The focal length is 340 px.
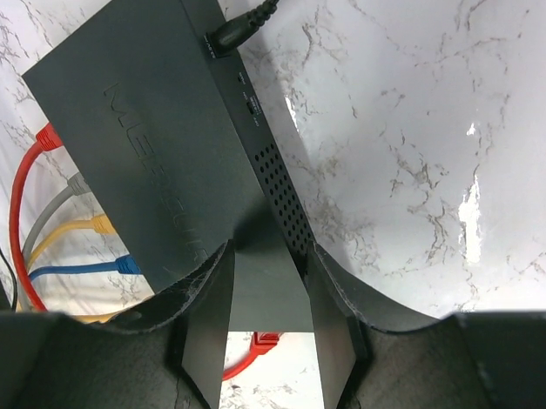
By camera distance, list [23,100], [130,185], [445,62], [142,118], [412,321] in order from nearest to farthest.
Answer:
[412,321], [445,62], [142,118], [130,185], [23,100]

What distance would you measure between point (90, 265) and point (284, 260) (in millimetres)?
177

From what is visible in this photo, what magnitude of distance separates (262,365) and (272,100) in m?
0.178

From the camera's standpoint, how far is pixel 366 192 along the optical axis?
14.5 centimetres

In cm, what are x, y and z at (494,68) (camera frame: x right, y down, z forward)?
(7.1, -4.4, 10.8)

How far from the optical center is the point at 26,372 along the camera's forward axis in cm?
3.1

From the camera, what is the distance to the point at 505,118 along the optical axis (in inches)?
4.44

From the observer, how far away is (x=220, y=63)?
4.96 inches

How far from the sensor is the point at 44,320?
34 millimetres

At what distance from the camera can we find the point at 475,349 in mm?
32

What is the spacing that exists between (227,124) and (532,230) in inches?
4.72

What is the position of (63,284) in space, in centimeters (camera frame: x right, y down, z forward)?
(-18.4, 7.0, 29.5)

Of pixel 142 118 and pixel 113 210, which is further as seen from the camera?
pixel 113 210

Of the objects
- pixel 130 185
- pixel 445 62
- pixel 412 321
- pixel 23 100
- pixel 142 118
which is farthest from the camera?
pixel 23 100

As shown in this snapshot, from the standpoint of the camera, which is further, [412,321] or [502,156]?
[502,156]

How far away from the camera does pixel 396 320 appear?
0.226 ft

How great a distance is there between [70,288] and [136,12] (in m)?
0.256

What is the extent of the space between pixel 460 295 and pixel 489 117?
0.256 feet

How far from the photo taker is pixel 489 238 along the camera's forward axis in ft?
0.436

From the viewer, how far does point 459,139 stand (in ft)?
0.397

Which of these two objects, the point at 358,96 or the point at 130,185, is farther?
the point at 130,185

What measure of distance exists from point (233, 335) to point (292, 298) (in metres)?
0.092

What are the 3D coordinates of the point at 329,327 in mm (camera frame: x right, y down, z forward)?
(15, 33, 91)
